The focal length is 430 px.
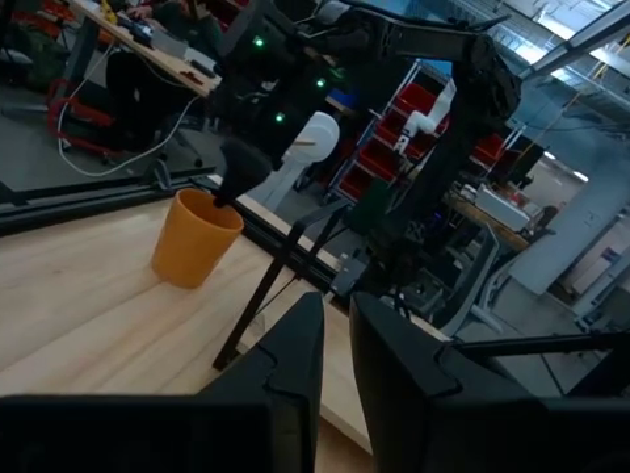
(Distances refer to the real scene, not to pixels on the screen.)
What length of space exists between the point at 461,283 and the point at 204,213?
70.49 inches

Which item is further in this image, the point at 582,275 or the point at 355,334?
the point at 582,275

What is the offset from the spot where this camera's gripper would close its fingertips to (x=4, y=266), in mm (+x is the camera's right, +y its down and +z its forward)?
(-298, 8, 276)

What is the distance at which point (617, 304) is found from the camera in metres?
4.464

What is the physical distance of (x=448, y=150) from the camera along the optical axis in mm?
640

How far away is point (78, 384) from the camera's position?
32.9 cm

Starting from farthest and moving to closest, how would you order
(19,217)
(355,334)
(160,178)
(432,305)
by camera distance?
(432,305)
(160,178)
(19,217)
(355,334)

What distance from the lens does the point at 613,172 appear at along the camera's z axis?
4.420m

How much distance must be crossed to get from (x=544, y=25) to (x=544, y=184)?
1.565m

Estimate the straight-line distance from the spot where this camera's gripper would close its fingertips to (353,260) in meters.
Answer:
0.634

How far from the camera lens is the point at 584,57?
407.4 centimetres

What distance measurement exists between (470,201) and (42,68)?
9.344 feet

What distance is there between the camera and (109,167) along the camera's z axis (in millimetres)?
2496

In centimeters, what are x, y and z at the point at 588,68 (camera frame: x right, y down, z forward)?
(261.3, -160.0, 413.5)

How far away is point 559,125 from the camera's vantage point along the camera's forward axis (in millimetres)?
4473

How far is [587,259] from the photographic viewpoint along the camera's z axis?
456.3 cm

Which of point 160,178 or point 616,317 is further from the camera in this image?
point 616,317

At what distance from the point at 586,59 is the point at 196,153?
3.748 m

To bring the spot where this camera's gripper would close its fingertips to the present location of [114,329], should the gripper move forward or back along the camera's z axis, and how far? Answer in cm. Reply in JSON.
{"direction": "forward", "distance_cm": 28.9}

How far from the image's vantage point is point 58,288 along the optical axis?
15.76 inches

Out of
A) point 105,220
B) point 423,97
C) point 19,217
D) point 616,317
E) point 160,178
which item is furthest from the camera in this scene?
point 616,317

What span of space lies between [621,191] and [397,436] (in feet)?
17.633

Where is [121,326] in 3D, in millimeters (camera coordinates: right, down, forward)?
(-189, 88, 406)

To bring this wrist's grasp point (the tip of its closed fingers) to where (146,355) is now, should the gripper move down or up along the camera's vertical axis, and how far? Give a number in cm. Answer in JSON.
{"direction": "down", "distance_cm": 9.2}

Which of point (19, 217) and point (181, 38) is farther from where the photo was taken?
point (181, 38)

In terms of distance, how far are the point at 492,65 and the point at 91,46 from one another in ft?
8.630

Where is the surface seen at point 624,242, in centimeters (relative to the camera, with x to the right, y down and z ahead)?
(318.2, 6.1, 445.6)
